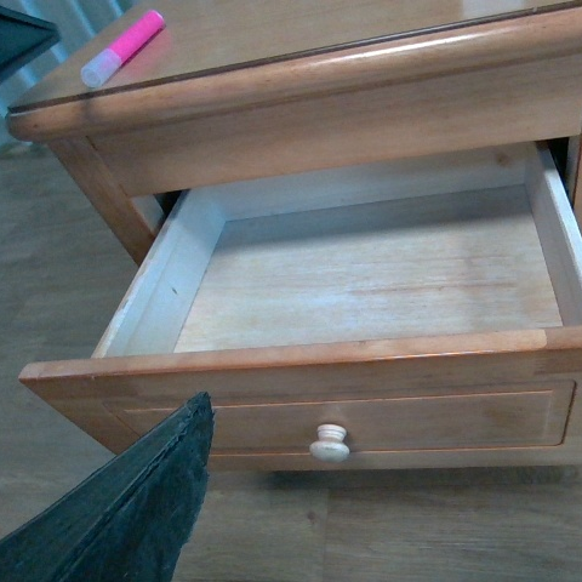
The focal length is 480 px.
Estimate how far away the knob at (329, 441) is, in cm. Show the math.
Real size ≈ 2.2 cm
Opposite edges: (329, 424), (329, 461)
Size in the image = 461 - 424 = 37 px
Distance = focal length · real size / size in the image = 480 · 2.2 / 37 = 28.5 cm
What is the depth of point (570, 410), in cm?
27.8
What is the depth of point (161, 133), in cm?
36.6
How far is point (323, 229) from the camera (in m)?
0.514
